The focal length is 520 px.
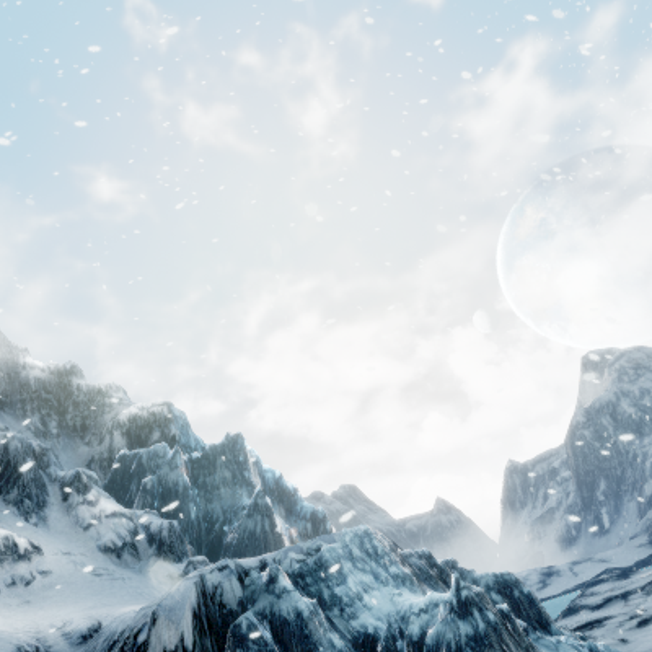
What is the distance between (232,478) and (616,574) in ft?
102

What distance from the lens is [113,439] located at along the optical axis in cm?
3224

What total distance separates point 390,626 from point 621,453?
81611 mm

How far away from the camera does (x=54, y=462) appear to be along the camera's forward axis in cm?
2798

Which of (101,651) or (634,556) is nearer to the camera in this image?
(101,651)

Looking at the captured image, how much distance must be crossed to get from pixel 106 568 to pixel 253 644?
12.9m

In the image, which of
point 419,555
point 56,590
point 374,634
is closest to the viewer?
point 374,634

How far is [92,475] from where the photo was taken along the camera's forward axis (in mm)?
26823

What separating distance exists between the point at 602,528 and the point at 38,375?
75835 mm

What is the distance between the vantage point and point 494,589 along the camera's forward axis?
13.1m

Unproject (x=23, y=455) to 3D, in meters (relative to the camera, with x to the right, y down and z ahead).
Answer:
(-13.83, 5.91, 24.92)

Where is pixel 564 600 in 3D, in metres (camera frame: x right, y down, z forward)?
(21.03, 23.99, 45.73)

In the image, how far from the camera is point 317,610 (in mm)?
10316

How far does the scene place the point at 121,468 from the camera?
29239 mm

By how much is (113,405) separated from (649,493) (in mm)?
64741

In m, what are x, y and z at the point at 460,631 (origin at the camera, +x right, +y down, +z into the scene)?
(2.34, 5.24, 9.07)

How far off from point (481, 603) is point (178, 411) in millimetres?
27603

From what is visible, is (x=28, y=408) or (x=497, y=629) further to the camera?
(x=28, y=408)

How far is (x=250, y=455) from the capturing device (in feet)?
105

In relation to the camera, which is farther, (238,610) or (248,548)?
(248,548)

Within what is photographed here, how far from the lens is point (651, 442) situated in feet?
245

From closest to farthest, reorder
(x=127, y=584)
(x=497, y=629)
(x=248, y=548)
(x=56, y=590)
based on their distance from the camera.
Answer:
(x=497, y=629)
(x=56, y=590)
(x=127, y=584)
(x=248, y=548)

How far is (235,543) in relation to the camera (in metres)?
24.7
